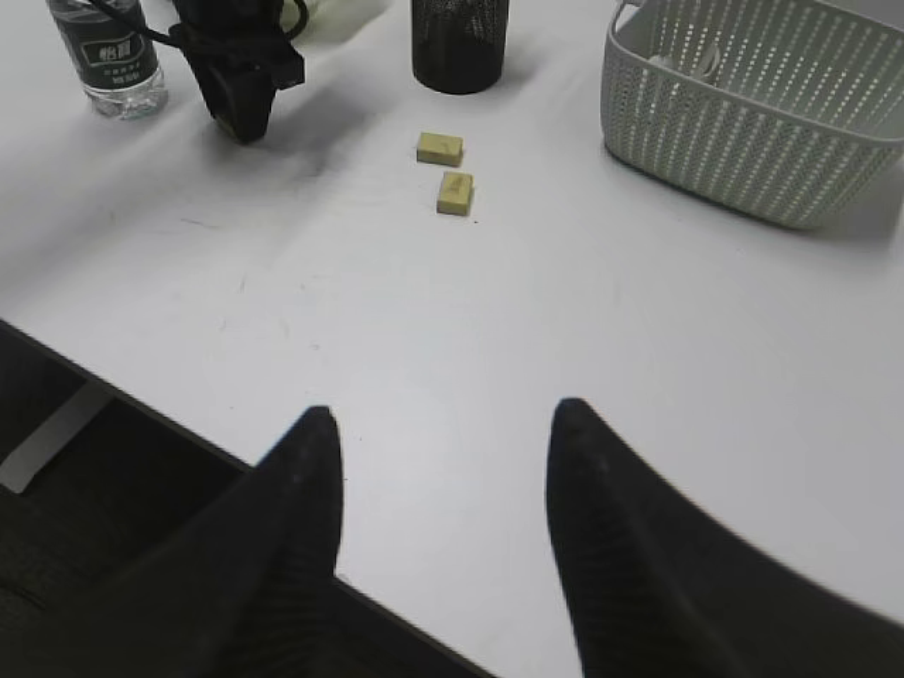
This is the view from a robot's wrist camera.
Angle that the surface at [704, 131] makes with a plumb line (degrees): 4
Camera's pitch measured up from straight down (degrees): 36
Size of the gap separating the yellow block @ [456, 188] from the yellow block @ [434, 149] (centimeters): 2.3
